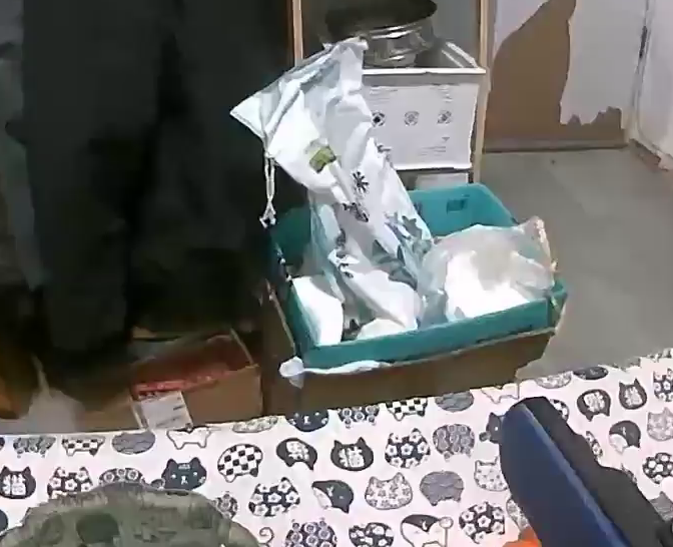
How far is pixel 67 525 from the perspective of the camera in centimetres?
45.5

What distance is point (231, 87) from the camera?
2.223ft

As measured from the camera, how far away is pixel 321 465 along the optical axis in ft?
1.71

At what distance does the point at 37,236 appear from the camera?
0.64 m

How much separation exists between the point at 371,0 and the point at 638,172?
50.42 inches

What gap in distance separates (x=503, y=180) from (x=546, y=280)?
108.7 cm

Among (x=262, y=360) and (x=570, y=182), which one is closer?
(x=262, y=360)

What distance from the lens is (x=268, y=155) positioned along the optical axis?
2.093ft

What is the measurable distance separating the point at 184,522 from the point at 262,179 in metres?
0.42

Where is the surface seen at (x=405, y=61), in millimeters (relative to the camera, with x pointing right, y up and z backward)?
(119, 342, -960)

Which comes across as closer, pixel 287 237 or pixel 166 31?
pixel 166 31

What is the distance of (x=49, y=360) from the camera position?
0.97 m

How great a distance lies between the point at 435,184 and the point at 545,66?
1075 mm

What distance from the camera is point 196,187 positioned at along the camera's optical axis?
29.11 inches

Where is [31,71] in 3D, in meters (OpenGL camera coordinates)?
(-0.309, 0.206, -0.549)

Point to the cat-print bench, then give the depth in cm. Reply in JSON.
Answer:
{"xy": [347, 468], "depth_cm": 52.3}

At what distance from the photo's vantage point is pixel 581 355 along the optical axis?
1.20m

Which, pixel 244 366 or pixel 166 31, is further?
pixel 244 366
